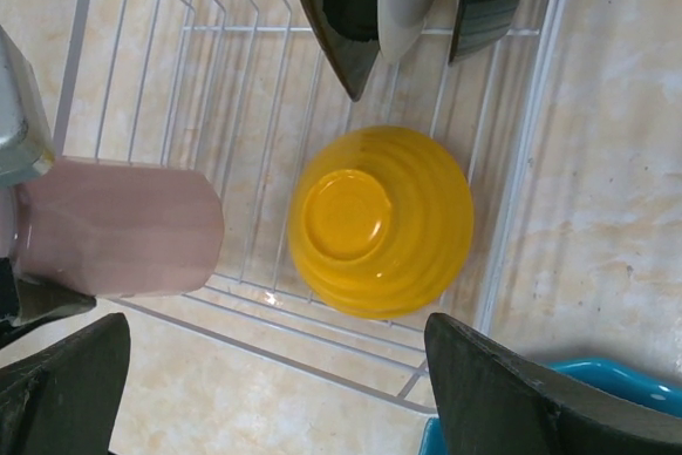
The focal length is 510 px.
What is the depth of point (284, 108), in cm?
39.9
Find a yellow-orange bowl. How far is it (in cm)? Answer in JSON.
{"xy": [380, 221], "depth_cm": 28.3}
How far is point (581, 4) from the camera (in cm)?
30.5
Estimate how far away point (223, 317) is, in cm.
41.9
